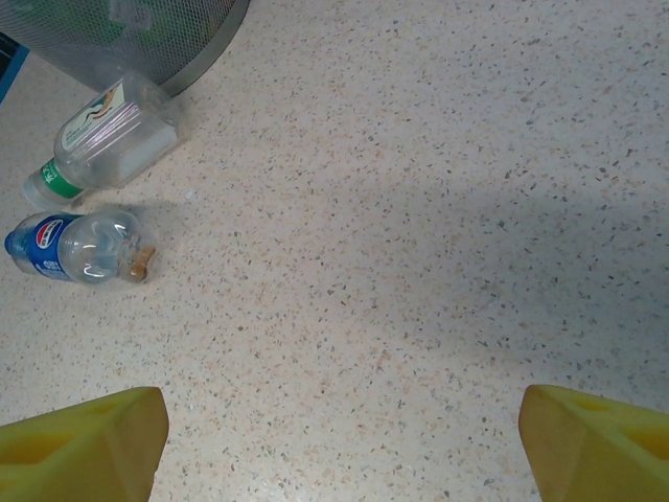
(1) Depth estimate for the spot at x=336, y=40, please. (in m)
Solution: around 0.339 m
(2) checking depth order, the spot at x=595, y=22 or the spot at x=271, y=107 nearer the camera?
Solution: the spot at x=595, y=22
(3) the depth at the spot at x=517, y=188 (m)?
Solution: around 0.235 m
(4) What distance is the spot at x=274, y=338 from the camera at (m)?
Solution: around 0.269 m
